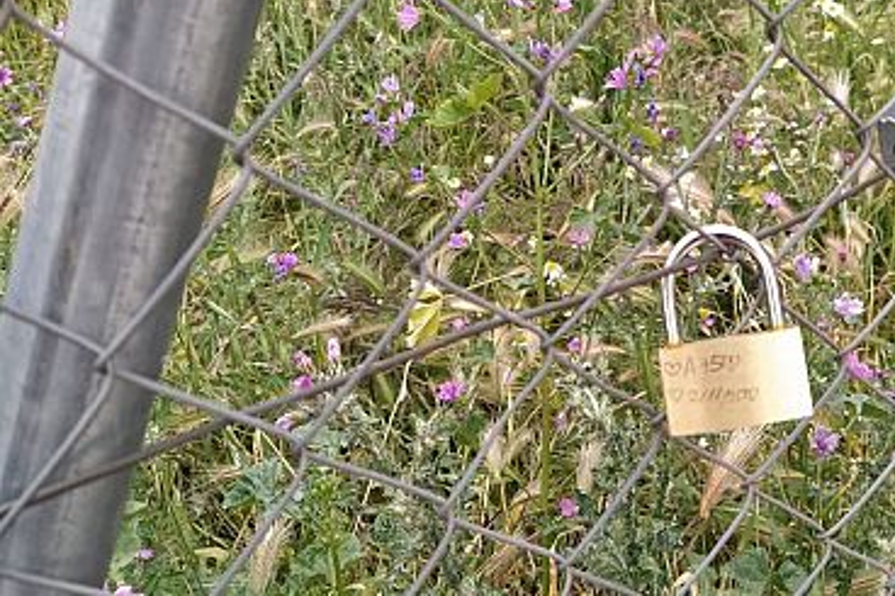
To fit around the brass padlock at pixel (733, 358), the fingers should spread 0.039 m.
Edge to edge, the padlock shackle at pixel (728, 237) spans 0.032 m.
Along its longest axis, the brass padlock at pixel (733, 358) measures 0.055 m.
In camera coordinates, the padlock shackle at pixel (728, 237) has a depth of 0.634 m.
